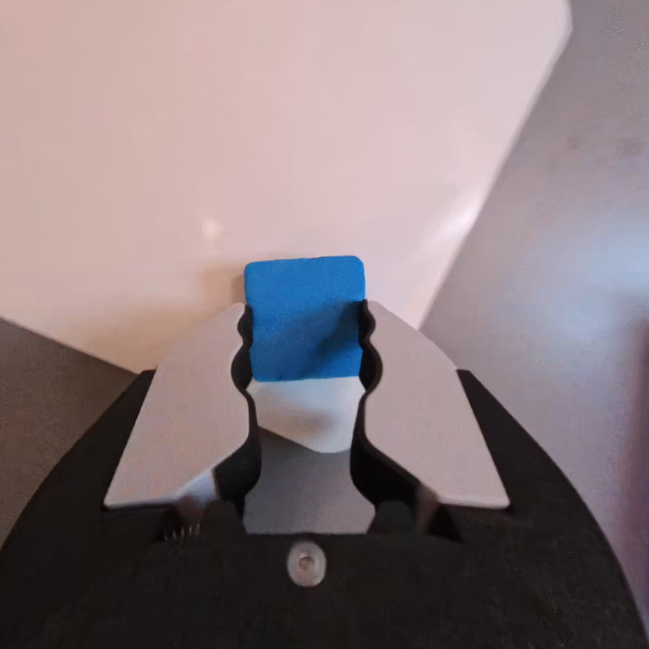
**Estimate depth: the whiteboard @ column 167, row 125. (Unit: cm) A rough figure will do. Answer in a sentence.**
Looking through the camera, the whiteboard @ column 167, row 125 is about 15 cm away.

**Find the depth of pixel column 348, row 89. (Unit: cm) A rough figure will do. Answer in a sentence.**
Seen from the camera, pixel column 348, row 89 lies at a depth of 15 cm.

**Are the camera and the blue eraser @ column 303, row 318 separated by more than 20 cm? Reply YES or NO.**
NO

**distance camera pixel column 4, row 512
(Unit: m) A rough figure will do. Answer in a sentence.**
In camera coordinates, pixel column 4, row 512 has a depth of 0.16 m.

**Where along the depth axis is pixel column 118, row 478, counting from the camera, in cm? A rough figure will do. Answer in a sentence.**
Pixel column 118, row 478 has a depth from the camera of 6 cm.

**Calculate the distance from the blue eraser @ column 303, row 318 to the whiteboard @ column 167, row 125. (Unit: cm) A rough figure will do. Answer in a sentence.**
The real-world distance between the blue eraser @ column 303, row 318 and the whiteboard @ column 167, row 125 is approximately 11 cm.

